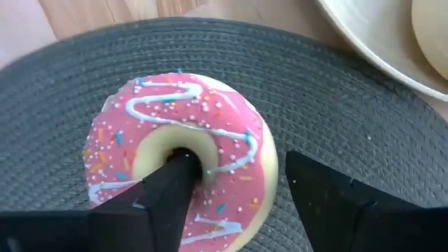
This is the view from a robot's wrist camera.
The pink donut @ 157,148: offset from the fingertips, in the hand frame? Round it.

4 centimetres left, 1 centimetre up and 0 centimetres forward to reach the pink donut @ 157,148.

